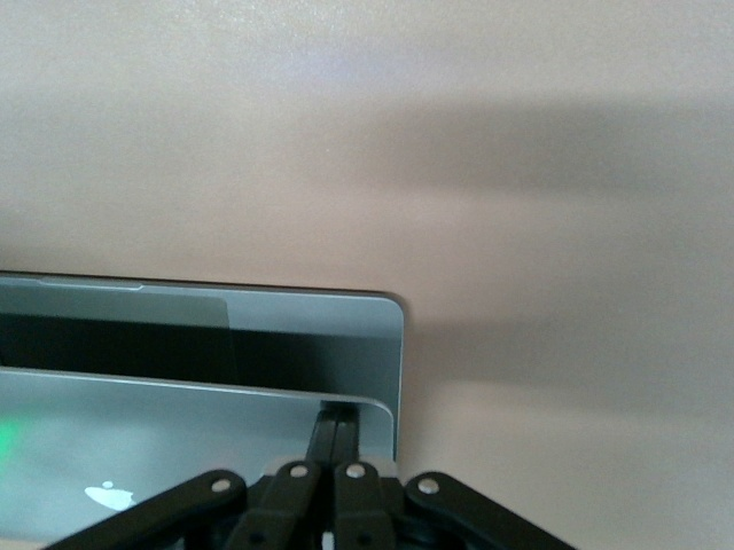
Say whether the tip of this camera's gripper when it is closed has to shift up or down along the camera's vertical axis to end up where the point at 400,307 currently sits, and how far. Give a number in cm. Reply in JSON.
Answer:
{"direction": "up", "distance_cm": 4.6}

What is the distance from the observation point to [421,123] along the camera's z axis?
178 mm

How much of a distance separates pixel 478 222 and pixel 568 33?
77 millimetres

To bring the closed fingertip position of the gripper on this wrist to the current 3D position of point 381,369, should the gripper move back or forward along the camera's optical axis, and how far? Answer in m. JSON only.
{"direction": "forward", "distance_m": 0.055}

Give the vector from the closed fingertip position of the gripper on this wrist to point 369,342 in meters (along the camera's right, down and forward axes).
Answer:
(0.011, -0.029, 0.049)

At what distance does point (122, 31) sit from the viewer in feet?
0.57

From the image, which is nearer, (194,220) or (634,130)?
(634,130)

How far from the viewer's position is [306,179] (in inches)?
7.54

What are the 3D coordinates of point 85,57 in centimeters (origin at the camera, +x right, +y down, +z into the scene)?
(-11.7, -9.0, 18.0)

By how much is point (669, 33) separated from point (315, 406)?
18.5cm

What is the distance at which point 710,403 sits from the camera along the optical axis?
8.61 inches

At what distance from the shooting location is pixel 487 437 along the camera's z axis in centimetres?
24.1

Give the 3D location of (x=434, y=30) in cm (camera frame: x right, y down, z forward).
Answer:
(2.4, -9.2, 16.4)

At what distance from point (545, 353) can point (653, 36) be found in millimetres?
138

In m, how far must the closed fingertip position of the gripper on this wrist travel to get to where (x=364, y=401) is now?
0.02

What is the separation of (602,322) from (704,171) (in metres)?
0.07

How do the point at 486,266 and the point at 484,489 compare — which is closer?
the point at 486,266

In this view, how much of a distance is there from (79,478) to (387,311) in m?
0.16

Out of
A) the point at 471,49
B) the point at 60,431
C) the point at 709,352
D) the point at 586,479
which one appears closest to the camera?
the point at 471,49

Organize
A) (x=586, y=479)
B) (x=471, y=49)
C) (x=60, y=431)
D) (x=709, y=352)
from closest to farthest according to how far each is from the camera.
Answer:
(x=471, y=49)
(x=60, y=431)
(x=709, y=352)
(x=586, y=479)

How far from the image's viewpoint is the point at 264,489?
11.4 centimetres

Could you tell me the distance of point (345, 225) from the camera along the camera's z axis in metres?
0.20

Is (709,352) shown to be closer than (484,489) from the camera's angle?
Yes

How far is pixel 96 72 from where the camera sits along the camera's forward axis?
182 mm

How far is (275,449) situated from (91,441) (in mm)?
82

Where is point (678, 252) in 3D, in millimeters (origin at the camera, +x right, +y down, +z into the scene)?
(133, -10, 189)

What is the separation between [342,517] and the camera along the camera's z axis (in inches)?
3.65
